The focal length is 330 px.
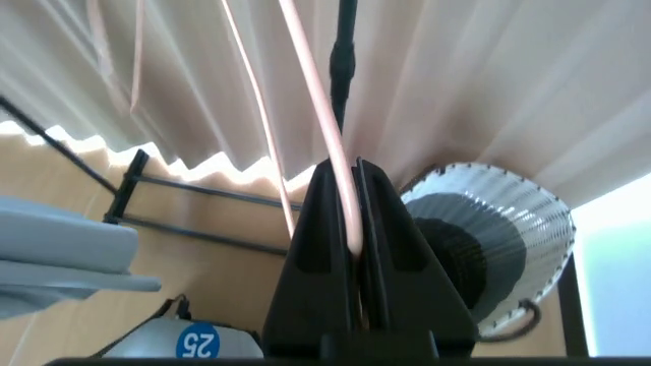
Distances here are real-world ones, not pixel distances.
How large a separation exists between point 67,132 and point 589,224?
5.247ft

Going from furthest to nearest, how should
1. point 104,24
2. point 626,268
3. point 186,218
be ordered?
1. point 186,218
2. point 626,268
3. point 104,24

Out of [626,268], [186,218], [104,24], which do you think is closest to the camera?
[104,24]

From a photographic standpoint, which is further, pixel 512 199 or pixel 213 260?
pixel 213 260

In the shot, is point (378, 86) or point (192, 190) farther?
point (192, 190)

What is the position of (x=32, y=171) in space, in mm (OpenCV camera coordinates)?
(-1013, -47, 1147)

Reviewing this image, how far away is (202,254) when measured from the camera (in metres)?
1.062

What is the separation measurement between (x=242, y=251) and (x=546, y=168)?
0.939m

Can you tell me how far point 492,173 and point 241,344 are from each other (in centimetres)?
70.9

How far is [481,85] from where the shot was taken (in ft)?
2.478

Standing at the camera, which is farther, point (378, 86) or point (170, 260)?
point (170, 260)

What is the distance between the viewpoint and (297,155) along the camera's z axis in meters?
1.073

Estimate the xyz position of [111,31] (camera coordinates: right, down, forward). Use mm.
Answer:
(-404, -295, 630)

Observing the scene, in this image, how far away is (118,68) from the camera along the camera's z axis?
2.434ft

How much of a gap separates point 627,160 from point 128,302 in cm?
140.3

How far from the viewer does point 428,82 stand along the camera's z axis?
0.753m

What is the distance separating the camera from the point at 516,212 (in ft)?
2.579

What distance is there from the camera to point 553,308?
99.6cm

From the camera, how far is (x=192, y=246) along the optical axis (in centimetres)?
107.1

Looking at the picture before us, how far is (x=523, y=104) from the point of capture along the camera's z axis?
0.777m

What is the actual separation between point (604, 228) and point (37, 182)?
5.844 feet

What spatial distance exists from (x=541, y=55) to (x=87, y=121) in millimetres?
1121

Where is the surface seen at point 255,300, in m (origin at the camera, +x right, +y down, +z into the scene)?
(-0.205, 0.354, 1.016)
